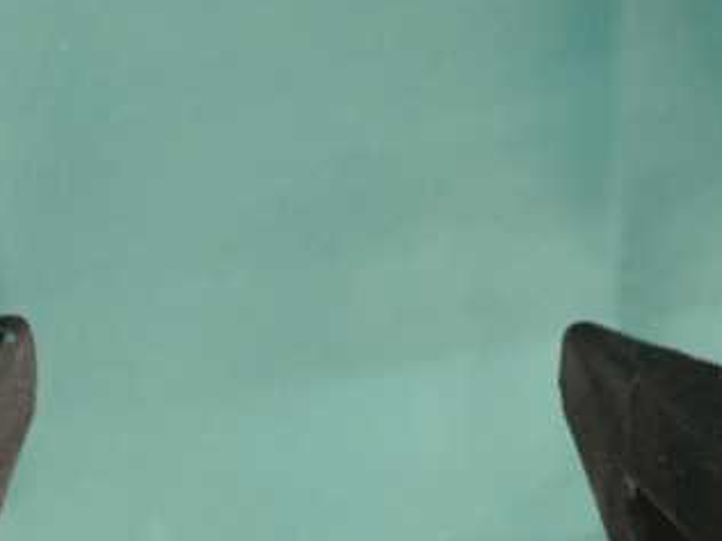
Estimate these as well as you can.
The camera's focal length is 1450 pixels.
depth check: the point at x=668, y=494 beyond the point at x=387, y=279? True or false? False.
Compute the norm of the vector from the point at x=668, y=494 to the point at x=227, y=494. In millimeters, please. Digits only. 304
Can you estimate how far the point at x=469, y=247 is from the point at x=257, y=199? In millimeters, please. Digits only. 62
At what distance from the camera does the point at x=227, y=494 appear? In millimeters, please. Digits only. 426
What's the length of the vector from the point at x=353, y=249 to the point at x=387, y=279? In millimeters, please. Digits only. 14
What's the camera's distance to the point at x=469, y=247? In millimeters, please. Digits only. 407
